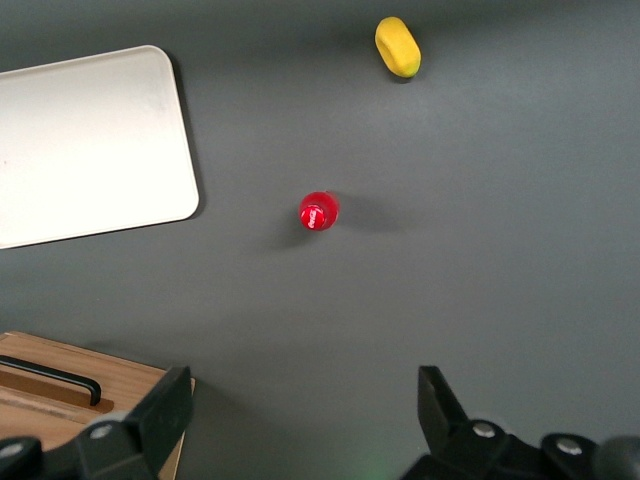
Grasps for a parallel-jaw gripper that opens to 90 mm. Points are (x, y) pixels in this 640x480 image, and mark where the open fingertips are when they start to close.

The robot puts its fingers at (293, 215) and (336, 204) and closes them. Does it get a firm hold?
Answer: Yes

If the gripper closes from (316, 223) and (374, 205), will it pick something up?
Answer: No

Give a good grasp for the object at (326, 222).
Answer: [[293, 204], [340, 220]]

